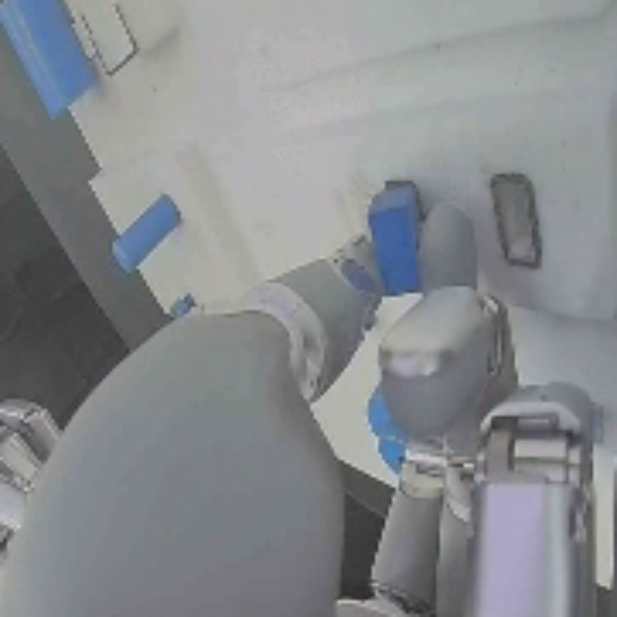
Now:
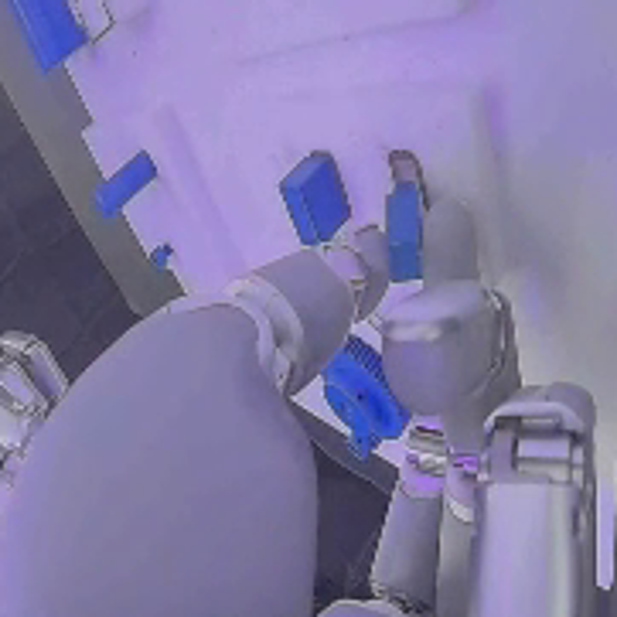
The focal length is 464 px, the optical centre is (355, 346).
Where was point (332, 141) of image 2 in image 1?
[415, 168]
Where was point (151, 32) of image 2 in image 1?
[178, 60]
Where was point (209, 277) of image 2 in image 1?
hidden
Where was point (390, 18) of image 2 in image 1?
[511, 20]
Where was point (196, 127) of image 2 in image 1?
[230, 166]
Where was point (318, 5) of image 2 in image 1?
[413, 7]
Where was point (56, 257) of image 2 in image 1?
[57, 317]
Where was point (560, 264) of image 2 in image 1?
out of view
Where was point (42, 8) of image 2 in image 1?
[48, 44]
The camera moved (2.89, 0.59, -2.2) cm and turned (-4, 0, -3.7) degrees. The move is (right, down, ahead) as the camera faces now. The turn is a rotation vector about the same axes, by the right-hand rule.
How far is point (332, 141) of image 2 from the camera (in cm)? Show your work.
Match in image 1: (415, 168)
Lens distortion: too large to triangulate
Depth ≈ 15.2 cm
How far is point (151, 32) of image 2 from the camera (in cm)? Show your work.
Match in image 1: (178, 60)
Lens distortion: too large to triangulate
Depth ≈ 19.3 cm
